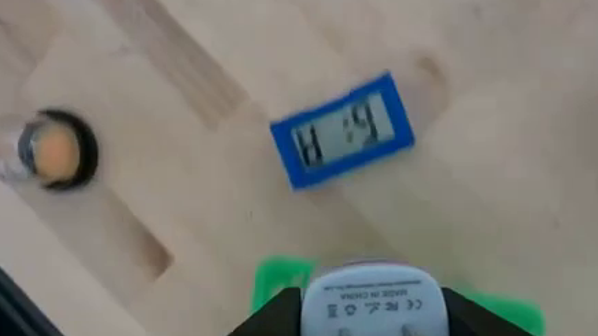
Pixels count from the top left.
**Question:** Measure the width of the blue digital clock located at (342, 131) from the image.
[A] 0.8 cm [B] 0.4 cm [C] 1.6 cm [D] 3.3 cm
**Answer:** [D]

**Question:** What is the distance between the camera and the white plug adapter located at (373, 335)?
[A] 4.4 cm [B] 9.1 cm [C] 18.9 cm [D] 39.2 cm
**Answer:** [B]

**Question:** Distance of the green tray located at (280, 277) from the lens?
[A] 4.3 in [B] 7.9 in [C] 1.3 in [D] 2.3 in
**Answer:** [B]

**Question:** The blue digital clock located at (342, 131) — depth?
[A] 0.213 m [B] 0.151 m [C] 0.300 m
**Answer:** [A]

